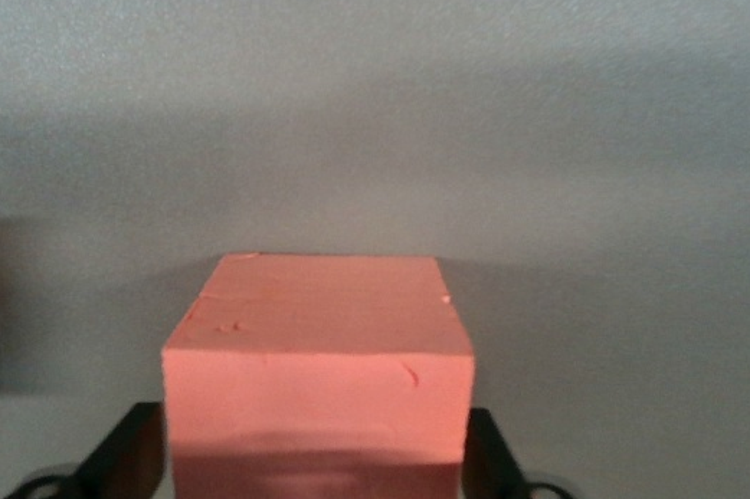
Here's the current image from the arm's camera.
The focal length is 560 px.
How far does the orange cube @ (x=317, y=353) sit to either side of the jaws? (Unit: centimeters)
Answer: right 0.5 cm
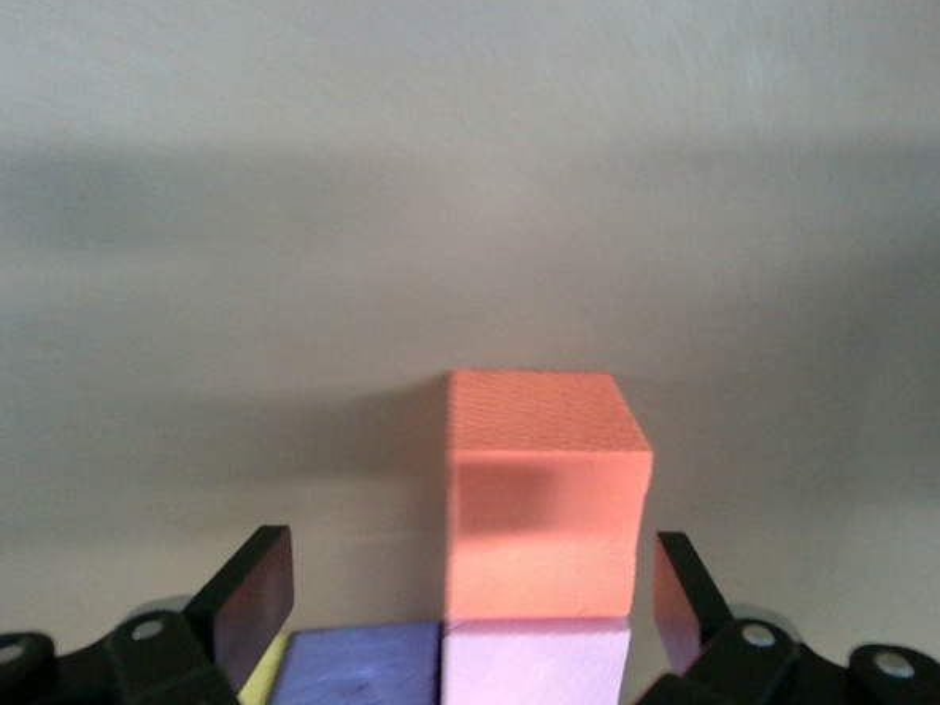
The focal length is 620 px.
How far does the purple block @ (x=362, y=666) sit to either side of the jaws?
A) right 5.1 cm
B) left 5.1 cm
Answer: B) left 5.1 cm
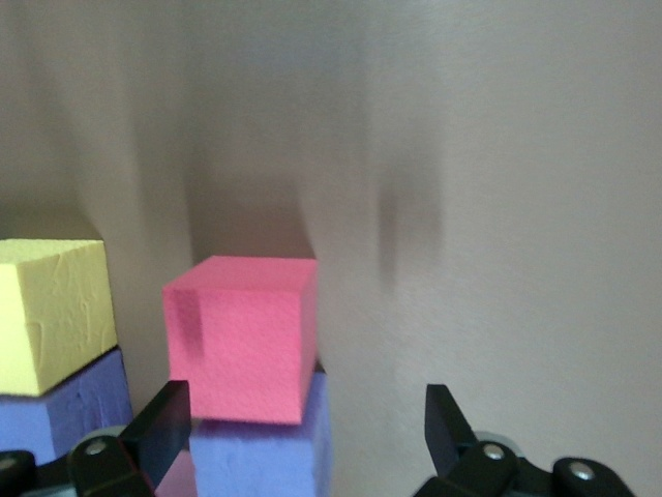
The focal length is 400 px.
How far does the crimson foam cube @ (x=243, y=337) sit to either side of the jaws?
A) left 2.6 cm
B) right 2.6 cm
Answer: A) left 2.6 cm
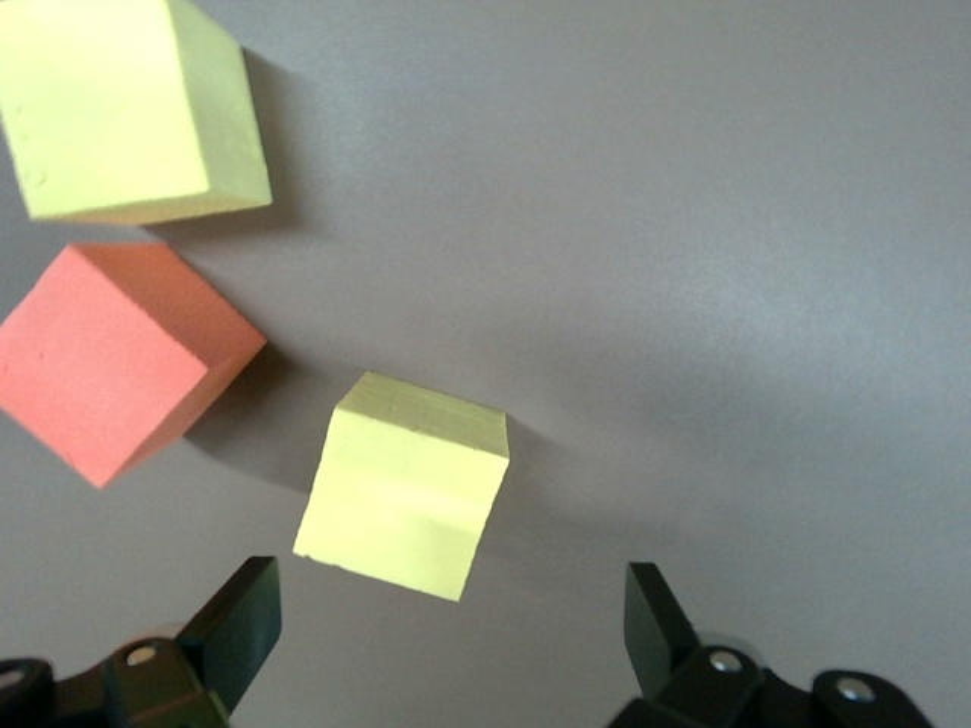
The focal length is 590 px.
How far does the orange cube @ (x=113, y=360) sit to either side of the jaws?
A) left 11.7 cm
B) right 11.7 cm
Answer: A) left 11.7 cm
